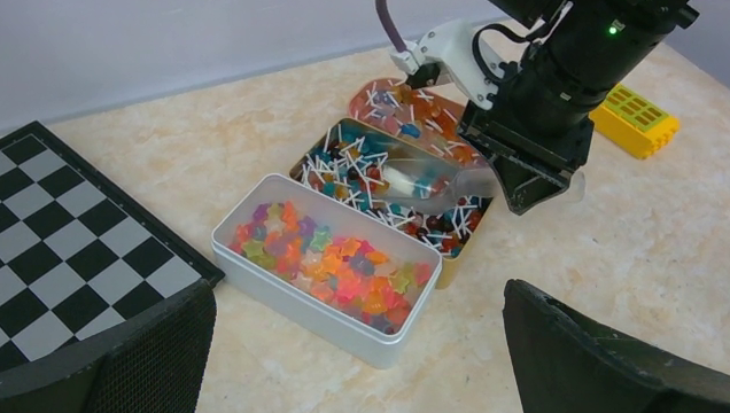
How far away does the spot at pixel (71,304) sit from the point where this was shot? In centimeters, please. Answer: 42.2
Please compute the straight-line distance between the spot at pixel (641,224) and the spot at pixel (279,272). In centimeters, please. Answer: 39.8
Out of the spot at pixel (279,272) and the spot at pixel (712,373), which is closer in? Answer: spot at pixel (712,373)
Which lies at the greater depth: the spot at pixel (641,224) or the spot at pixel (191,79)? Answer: spot at pixel (191,79)
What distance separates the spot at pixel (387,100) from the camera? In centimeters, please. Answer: 59.3
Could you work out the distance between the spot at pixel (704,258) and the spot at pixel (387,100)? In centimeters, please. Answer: 38.6
